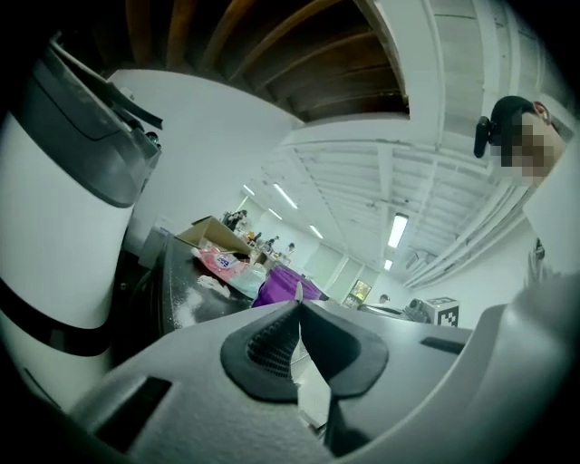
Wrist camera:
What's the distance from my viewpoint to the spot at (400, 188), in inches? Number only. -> 64.4
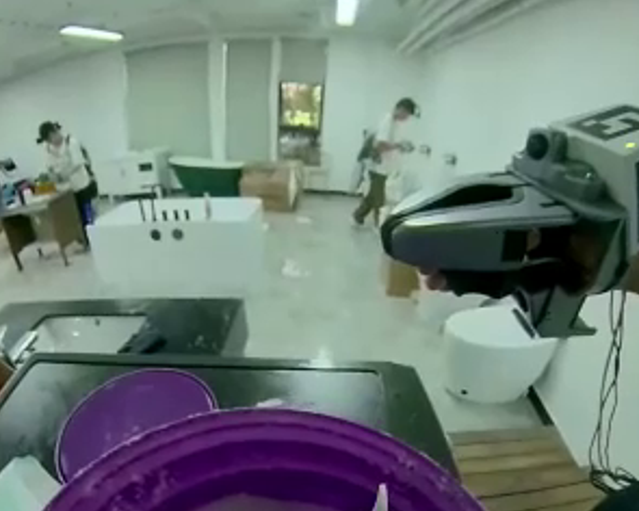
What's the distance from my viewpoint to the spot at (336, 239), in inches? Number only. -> 154.5
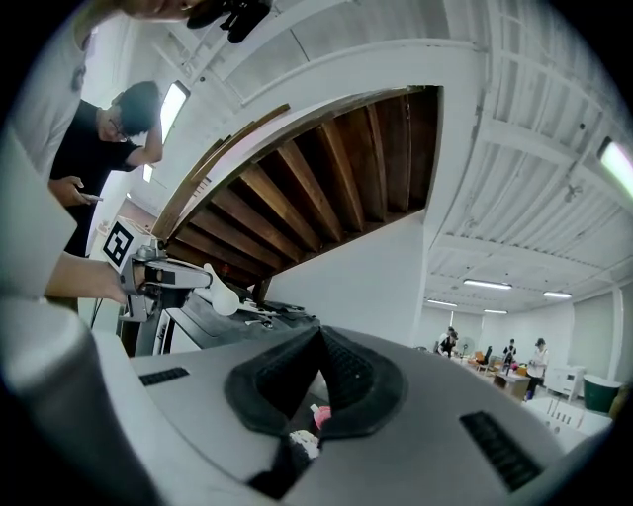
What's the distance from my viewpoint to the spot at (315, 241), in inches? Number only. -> 65.4
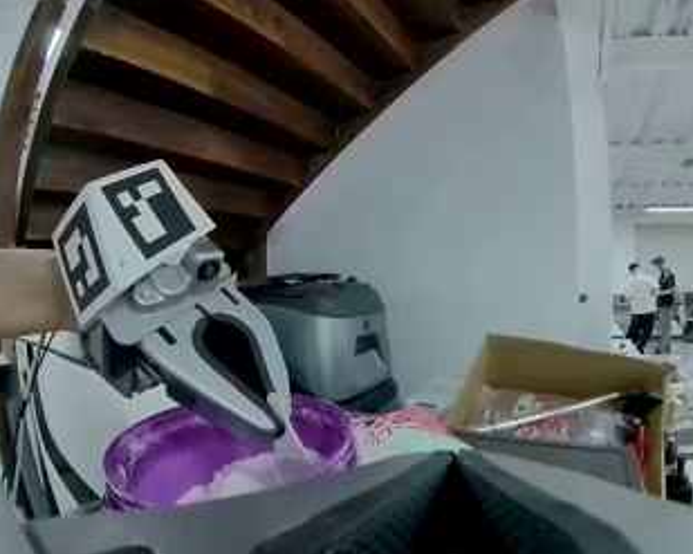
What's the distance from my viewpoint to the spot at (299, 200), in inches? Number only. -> 76.1
